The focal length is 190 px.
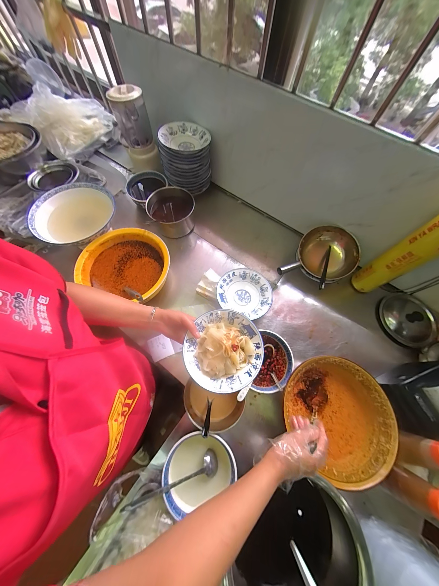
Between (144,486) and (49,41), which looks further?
(49,41)

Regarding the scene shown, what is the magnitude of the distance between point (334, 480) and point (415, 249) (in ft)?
2.075

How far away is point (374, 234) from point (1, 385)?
3.020 ft

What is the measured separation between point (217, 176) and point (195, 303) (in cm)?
63.6

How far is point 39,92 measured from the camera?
2.887ft

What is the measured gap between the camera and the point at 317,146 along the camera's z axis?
58.4 cm

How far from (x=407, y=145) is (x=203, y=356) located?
2.315 ft

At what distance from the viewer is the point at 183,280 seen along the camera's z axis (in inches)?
30.17

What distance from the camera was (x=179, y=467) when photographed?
51.0 cm

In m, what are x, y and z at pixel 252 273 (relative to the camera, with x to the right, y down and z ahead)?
(0.125, -0.074, 0.709)

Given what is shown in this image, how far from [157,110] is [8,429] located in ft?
3.735

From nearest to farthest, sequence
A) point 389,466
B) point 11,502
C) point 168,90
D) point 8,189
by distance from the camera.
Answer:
point 11,502
point 389,466
point 168,90
point 8,189

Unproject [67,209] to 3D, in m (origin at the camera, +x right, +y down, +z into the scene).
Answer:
(-0.589, -0.324, 0.724)

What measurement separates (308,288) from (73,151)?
1.273 meters

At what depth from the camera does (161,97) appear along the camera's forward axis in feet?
2.586

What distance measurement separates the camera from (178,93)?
739mm

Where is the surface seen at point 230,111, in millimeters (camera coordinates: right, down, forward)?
(36, -592, 612)

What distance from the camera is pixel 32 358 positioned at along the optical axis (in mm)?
193

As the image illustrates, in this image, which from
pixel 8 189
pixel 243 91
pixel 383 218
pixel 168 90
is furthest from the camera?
pixel 8 189

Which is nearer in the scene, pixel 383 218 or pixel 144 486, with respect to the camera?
pixel 144 486

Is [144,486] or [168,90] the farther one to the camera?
[168,90]

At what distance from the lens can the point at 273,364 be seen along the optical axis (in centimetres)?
58.8

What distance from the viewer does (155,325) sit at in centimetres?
49.0
